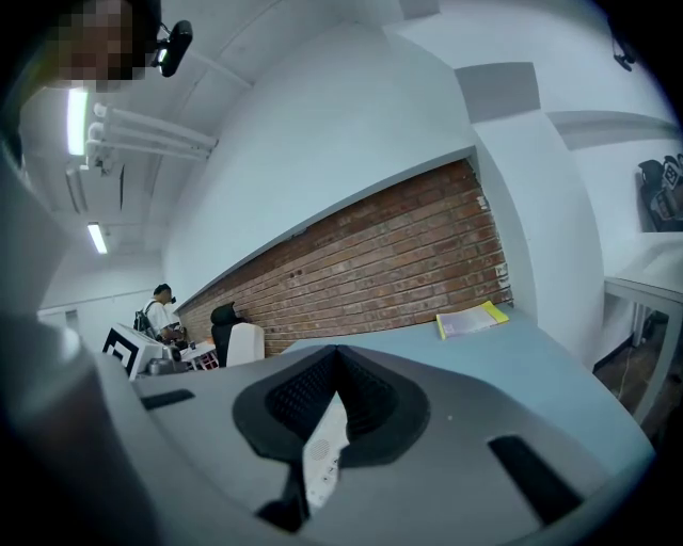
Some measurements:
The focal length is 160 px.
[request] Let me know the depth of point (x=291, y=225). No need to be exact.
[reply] 82 centimeters
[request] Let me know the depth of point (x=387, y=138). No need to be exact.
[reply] 56 centimeters
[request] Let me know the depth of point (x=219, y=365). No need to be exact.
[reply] 113 centimeters
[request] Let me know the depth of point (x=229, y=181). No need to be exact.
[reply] 108 centimeters
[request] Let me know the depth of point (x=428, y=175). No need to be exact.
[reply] 63 centimeters
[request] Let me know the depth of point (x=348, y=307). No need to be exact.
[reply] 88 centimeters
